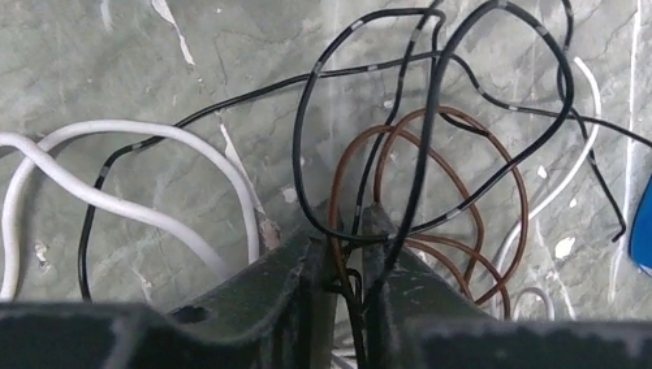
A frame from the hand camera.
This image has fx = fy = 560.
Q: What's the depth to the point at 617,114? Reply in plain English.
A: The camera is separated from the point at 617,114 by 17.8 centimeters.
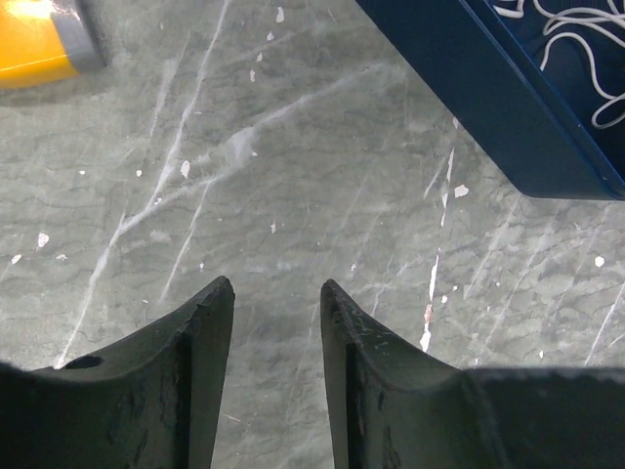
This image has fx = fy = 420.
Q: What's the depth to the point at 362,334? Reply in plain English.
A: The camera is separated from the point at 362,334 by 9.3 centimeters.
